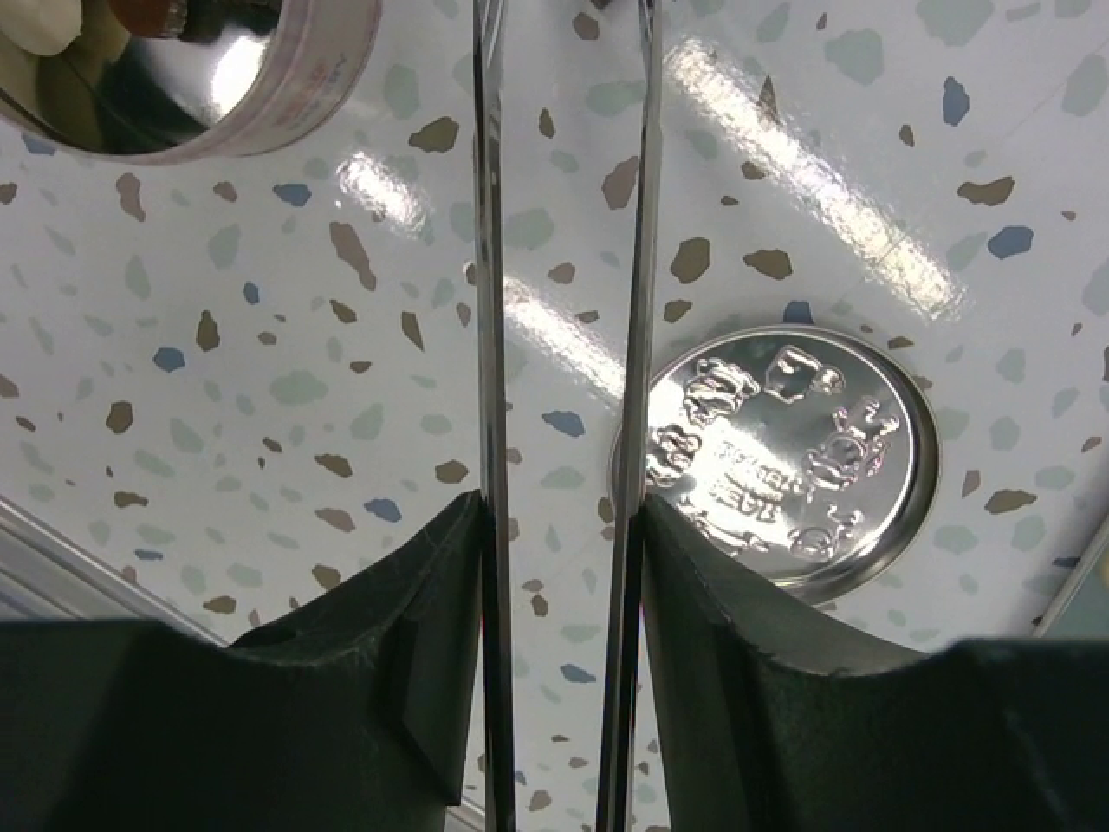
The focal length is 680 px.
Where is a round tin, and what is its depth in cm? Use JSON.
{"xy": [794, 446], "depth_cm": 29.6}
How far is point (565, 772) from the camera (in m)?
0.395
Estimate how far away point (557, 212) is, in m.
0.269
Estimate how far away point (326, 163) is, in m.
0.271
